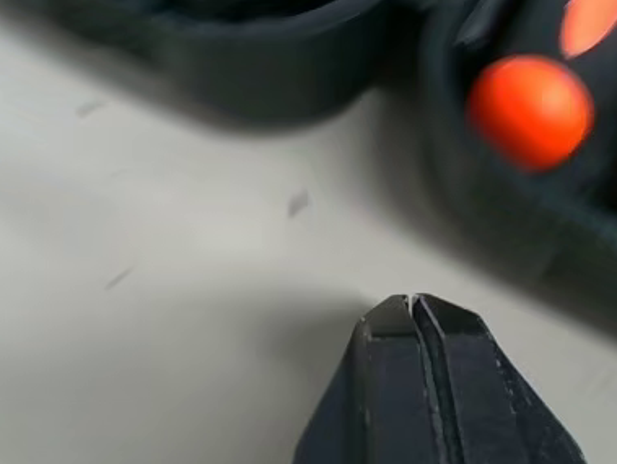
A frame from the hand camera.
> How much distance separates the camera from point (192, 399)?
roughly 0.098 metres
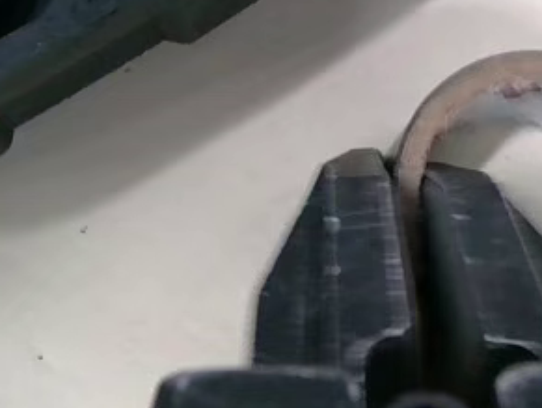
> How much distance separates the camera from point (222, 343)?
roughly 0.107 metres
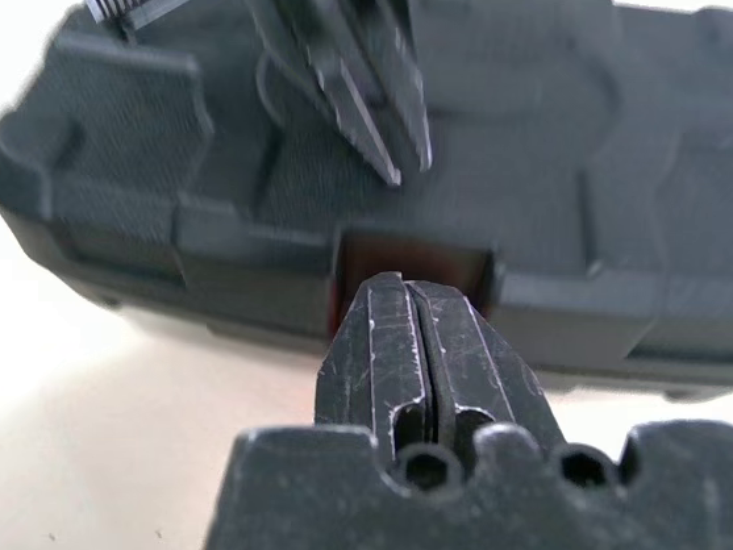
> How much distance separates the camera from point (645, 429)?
roughly 0.056 metres
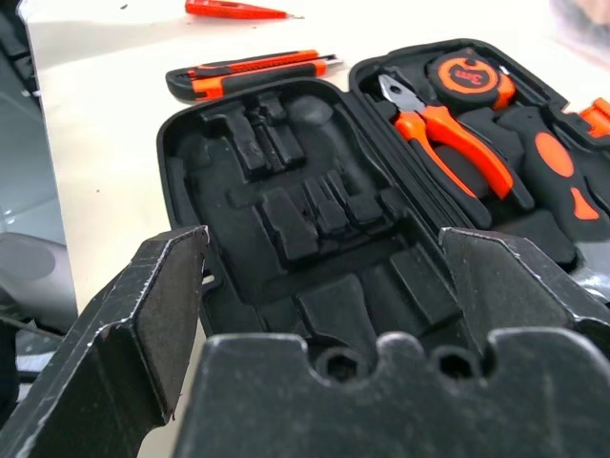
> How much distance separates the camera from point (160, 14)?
roughly 0.397 metres
